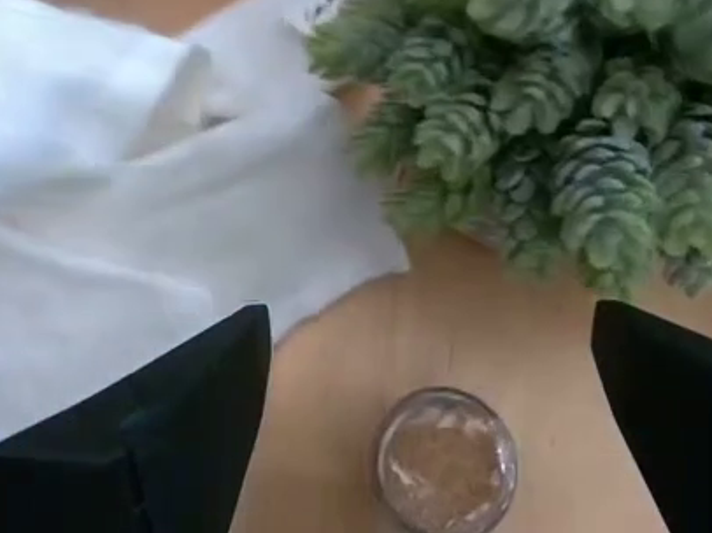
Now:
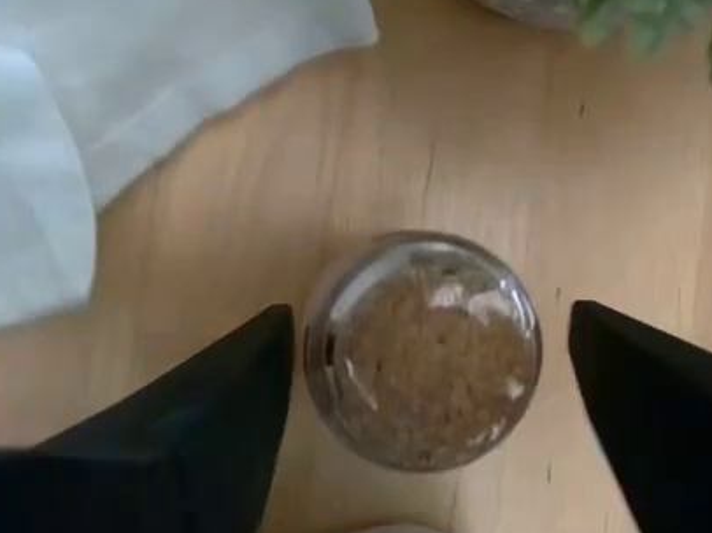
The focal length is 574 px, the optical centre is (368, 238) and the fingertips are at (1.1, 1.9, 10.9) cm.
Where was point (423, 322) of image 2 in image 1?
[437, 439]
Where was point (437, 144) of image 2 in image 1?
[455, 336]
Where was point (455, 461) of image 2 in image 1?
out of view
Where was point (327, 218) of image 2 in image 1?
[382, 384]
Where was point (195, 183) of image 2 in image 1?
[292, 361]
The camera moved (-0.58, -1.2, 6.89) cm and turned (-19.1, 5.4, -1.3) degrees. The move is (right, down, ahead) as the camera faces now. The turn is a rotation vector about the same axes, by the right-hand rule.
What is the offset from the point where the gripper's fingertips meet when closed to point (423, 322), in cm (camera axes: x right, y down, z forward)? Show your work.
Match in image 1: (437, 439)
Lens distortion: small
Without the rotation = (437, 439) rotated by (19.1, -5.4, 1.3) degrees = (378, 240)
Shift in y = 240 − 322 = -82 px
Pixels from centre = 240 − 238 = 2 px
Depth = (focal length × move down − pixels from centre × move ahead) ÷ shift = (574 × (-1.2) − 2 × 6.89) ÷ (-82) = (-688.8 − 13.78) ÷ (-82) = -702.58 ÷ (-82) = 8.6 cm
Right of the camera = (x − centre x) × depth ÷ focal length = (423 − 368) × 8.6 ÷ 574 = 0.8 cm
Down from the camera = (y − centre y) × depth ÷ focal length = (322 − 238) × 8.6 ÷ 574 = 1.3 cm
Offset = (right, down, depth) − fingertips = (0.8, 1.3, 8.6) − (1.1, 1.9, 10.9) = (-0.3, -0.6, -2.3) cm
Between the fingers? maybe
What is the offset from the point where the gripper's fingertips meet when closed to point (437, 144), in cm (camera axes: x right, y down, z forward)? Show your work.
Match in image 1: (455, 336)
Lens distortion: small
Without the rotation = (455, 336) rotated by (19.1, -5.4, 1.3) degrees = (400, 144)
Shift in x = 400 − 437 = -37 px
Pixels from centre = 400 − 368 = 32 px
Depth = (focal length × move right − pixels from centre × move ahead) ÷ shift = (574 × (-0.58) − 32 × 6.89) ÷ (-37) = (-332.92 − 220.48) ÷ (-37) = -553.4 ÷ (-37) = 15.0 cm
Right of the camera = (x − centre x) × depth ÷ focal length = (437 − 368) × 15.0 ÷ 574 = 1.8 cm
Down from the camera = (y − centre y) × depth ÷ focal length = (144 − 238) × 15.0 ÷ 574 = -2.5 cm
Offset = (right, down, depth) − fingertips = (1.8, -2.5, 15.0) − (1.1, 1.9, 10.9) = (0.7, -4.4, 4.1) cm
Between the fingers? no
